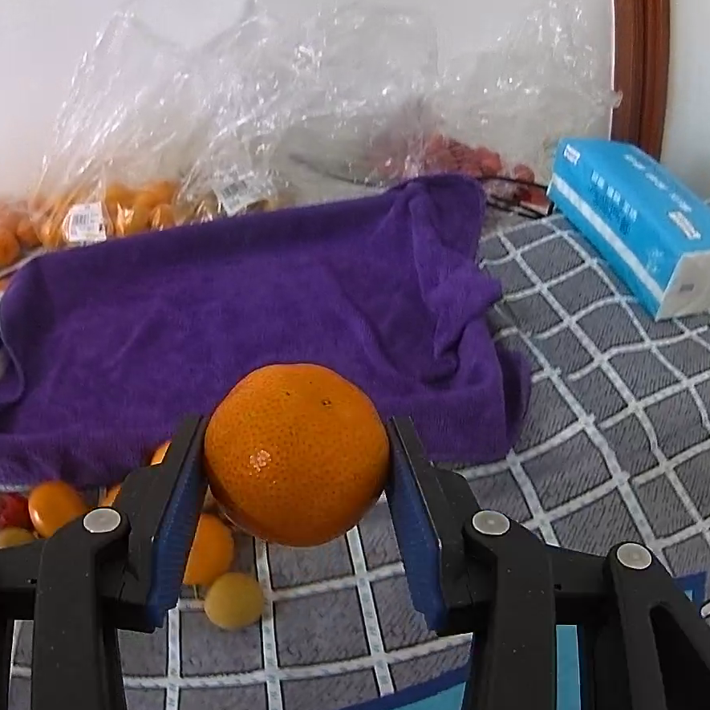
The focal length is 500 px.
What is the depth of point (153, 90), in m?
0.43
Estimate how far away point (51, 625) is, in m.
0.05
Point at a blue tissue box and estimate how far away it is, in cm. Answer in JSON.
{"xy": [655, 232], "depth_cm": 24.6}
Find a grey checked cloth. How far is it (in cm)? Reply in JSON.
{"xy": [681, 478], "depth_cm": 17.7}
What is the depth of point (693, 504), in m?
0.16
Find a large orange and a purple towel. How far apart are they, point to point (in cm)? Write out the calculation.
Large orange: pixel (298, 445), depth ≈ 9.3 cm
Purple towel: pixel (124, 337), depth ≈ 33.5 cm
Offset in the image plane ≈ 12.2 cm
Depth offset = 33.5 - 9.3 = 24.2 cm
Straight-line distance = √(offset in the image plane² + depth offset²) = √(12.2² + 24.2²) = 27.1 cm
